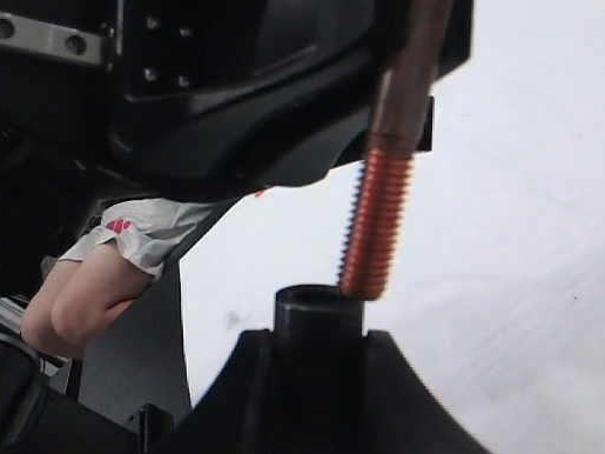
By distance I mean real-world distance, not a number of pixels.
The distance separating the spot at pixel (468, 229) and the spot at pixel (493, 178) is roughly 46 mm.
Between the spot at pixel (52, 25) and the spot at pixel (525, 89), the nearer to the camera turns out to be the spot at pixel (52, 25).
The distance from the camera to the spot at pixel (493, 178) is 402 mm.
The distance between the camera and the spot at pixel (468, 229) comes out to 386 mm.
